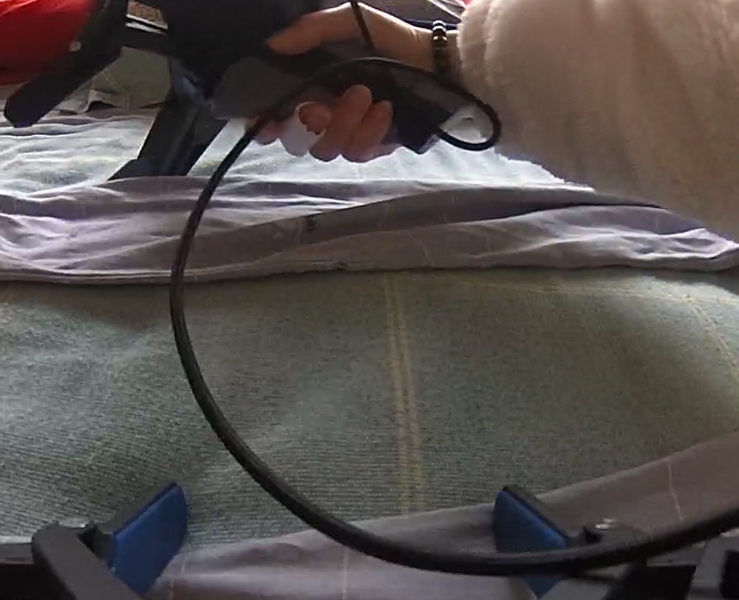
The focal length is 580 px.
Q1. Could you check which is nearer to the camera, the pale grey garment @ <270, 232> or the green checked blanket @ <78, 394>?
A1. The green checked blanket.

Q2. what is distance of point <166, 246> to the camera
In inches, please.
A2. Close to 9.4 in.

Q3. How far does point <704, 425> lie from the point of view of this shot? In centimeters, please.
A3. Estimated at 19.1 cm.

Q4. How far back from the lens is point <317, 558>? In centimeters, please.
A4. Looks like 12.8 cm.

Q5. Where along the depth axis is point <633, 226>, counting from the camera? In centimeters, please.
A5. I'd say 33.9 cm.

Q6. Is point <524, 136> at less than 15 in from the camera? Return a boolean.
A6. True

